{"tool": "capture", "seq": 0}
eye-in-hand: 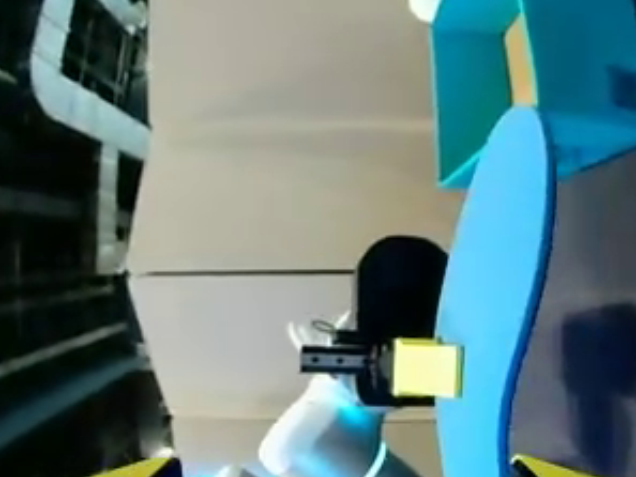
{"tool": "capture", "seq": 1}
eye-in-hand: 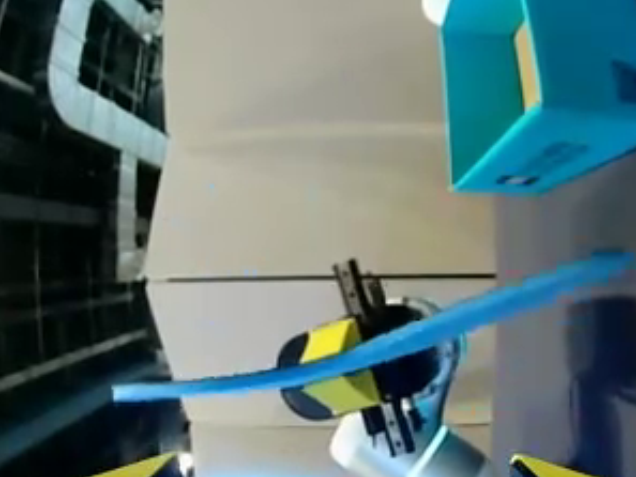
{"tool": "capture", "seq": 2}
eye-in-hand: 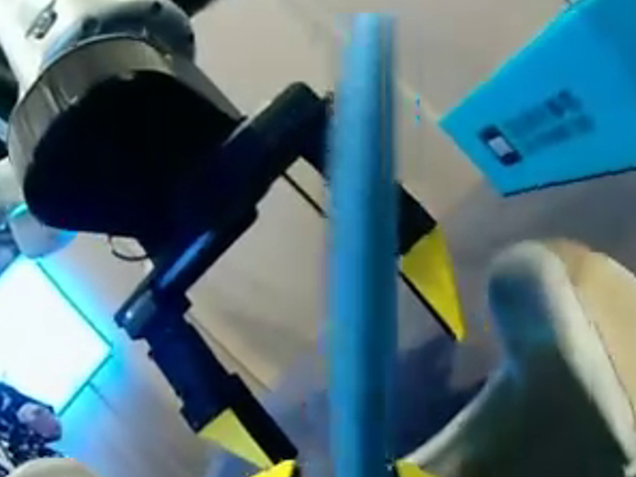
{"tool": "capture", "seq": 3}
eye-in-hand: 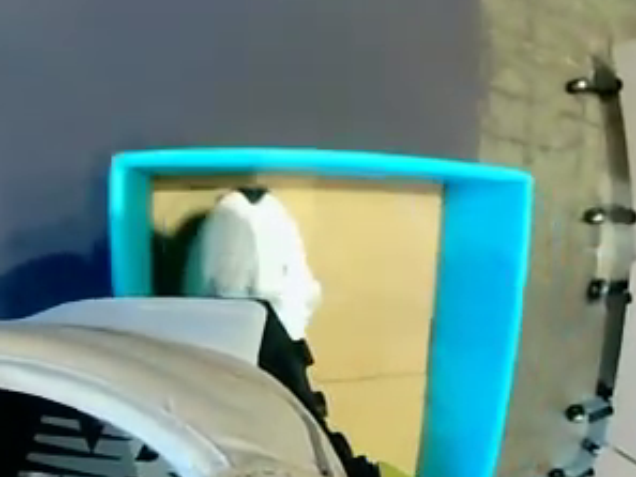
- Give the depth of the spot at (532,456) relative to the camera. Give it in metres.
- 1.55 metres.
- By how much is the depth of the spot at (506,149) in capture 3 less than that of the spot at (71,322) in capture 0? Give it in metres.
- 3.63 metres.
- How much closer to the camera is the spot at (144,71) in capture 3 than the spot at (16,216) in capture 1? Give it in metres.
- 3.60 metres.
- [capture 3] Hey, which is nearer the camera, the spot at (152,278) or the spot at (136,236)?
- The spot at (136,236).
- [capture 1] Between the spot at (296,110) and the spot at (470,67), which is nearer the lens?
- The spot at (470,67).
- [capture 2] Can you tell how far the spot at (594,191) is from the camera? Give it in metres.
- 0.37 metres.
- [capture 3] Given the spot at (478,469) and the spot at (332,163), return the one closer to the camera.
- The spot at (332,163).
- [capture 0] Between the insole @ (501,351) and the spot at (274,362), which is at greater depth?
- The spot at (274,362).
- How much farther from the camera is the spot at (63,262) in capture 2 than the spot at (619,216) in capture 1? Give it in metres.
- 1.44 metres.
